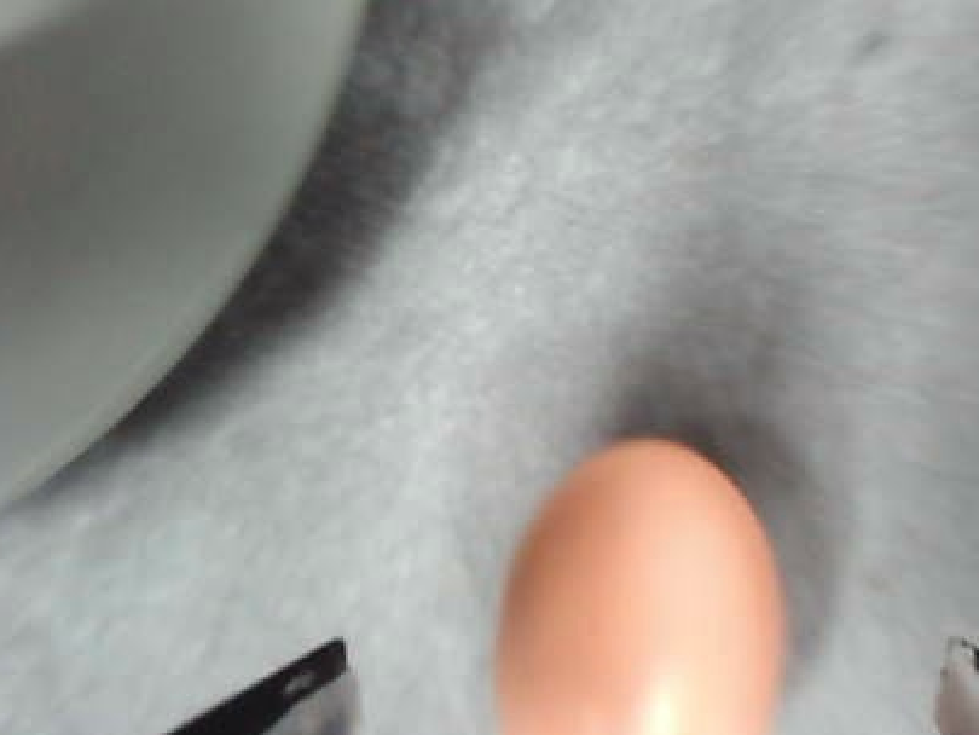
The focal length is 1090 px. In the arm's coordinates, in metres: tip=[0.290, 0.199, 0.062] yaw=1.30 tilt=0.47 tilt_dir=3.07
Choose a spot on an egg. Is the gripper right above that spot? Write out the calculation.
Egg: at (641, 646)
Going straight down, the gripper lands at: (660, 655)
Error right in the picture ≈ -0.002 m
Error up in the picture ≈ 0.001 m
Picture right, in the arm's axes = (cos(yaw), sin(yaw)) = (cos(1.30), sin(1.30)) = (0.267, 0.964)
Picture up, in the arm's axes = (-sin(yaw), cos(yaw)) = (-0.964, 0.267)
Move = error right × picture right + error up × picture up = -0.002 × (0.267, 0.964) + 0.001 × (-0.964, 0.267) = (-0.001, -0.002) m
Goal = tip + move = (0.290, 0.199) + (-0.001, -0.002) = (0.289, 0.197) m
Length of the move = √((-0.001)² + (-0.002)²) = 0.002 m
Lined up (within 0.02 m)? 0.002 < 0.02, so yes
